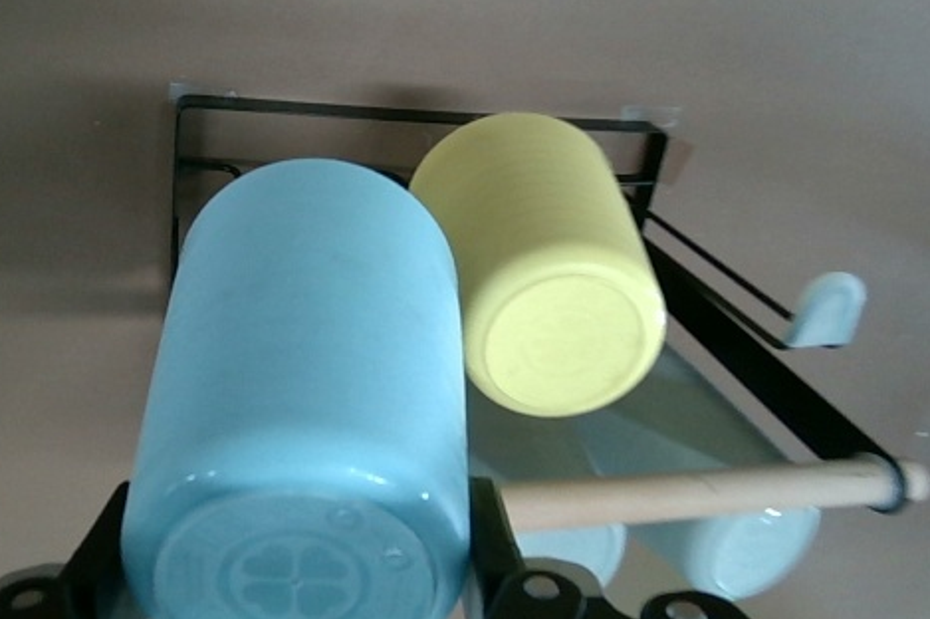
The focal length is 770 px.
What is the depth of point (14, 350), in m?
0.352
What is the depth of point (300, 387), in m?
0.124
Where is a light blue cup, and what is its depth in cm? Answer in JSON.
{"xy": [296, 532], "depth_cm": 11.7}
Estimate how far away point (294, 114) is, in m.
0.329
